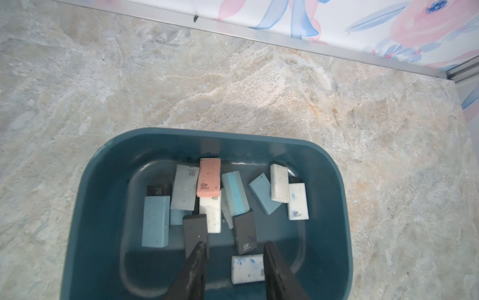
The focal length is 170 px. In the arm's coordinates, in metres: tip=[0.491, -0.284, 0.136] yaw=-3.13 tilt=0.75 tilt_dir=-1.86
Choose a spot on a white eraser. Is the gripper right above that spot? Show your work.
White eraser: at (246, 269)
Going straight down, the gripper lands at: (213, 222)
Offset right in the image ≈ 0.040 m
Offset up in the image ≈ -0.050 m
Image right, in the arm's axes = (cos(yaw), sin(yaw)) = (cos(-3.13), sin(-3.13)) = (-1.000, -0.012)
Image up, in the arm's axes = (-sin(yaw), cos(yaw)) = (0.012, -1.000)
Move = offset right · image right + offset up · image up = 0.040 · (-1.000, -0.012) + (-0.050) · (0.012, -1.000) = (-0.041, 0.050) m
New position = tip + move = (0.491, -0.284) + (-0.041, 0.050) = (0.450, -0.234) m
Length of the move = √((-0.041)² + 0.050²) = 0.065 m
Lined up (within 0.02 m)? 0.065 ≥ 0.02, so no
